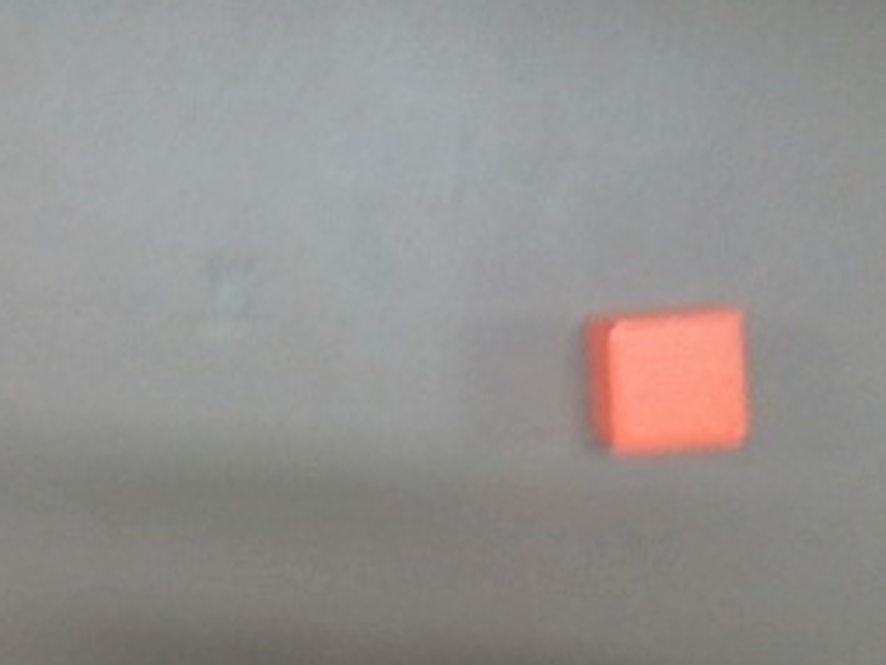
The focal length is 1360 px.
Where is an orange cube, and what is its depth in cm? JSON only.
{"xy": [674, 383], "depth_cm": 50.9}
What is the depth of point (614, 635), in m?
0.568
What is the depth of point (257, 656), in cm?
57.8
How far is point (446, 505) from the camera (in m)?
0.566
